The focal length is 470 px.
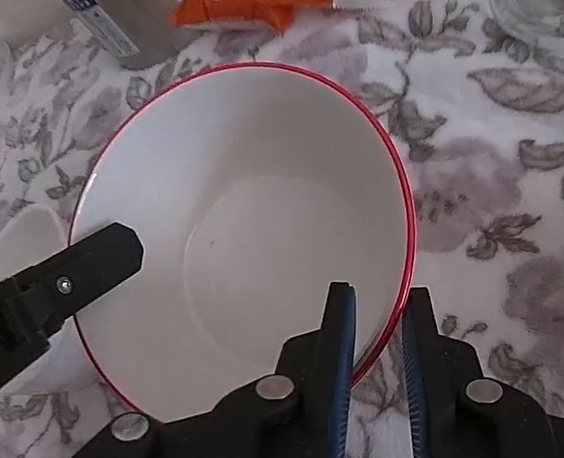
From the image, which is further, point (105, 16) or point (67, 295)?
point (105, 16)

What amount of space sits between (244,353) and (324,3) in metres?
0.230

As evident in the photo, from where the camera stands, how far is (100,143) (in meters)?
0.366

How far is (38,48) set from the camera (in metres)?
0.531

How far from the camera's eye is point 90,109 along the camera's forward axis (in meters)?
0.396

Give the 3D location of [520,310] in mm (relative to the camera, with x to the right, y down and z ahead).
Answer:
(102, 38, 184)

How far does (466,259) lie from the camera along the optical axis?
0.204 metres

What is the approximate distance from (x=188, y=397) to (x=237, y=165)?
89 mm

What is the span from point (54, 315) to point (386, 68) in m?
0.222

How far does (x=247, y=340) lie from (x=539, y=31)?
0.733ft

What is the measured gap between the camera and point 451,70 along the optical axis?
242mm

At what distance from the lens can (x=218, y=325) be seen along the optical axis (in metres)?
0.182

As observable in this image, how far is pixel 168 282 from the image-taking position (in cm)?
18.2

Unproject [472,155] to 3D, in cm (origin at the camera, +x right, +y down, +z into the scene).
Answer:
(9.5, -3.6, 22.0)

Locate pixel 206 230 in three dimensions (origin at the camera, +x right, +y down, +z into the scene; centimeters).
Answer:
(-3.1, 0.1, 19.2)

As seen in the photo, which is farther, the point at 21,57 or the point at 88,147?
the point at 21,57

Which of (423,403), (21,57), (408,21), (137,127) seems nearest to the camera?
(423,403)

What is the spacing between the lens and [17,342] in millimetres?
107

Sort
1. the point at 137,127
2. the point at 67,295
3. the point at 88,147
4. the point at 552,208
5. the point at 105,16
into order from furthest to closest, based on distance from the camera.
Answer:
the point at 88,147, the point at 105,16, the point at 552,208, the point at 137,127, the point at 67,295

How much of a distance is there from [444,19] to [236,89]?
0.555 ft

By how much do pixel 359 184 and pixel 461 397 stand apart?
8.6 cm

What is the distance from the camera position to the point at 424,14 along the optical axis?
0.865ft

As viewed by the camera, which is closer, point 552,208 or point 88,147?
point 552,208
